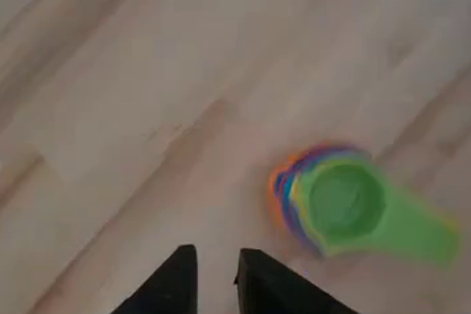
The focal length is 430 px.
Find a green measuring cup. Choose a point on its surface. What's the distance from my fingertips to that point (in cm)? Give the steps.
Where the fingertips would meet: at (224, 270), depth ~ 11.0 cm
Green measuring cup: at (362, 215), depth ~ 31.0 cm
Forward = object depth - fingertip depth = 31.0 - 11.0 = 20.0 cm
Right of the fingertips ~ 11.9 cm
Down from the fingertips ~ -0.4 cm
Straight-line distance = sqrt(forward**2 + right**2 + down**2) = sqrt(20.0**2 + 11.9**2 + (-0.4)**2) = 23.3 cm
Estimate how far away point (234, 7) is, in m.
0.349
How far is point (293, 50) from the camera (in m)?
0.355
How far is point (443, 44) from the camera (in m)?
0.365
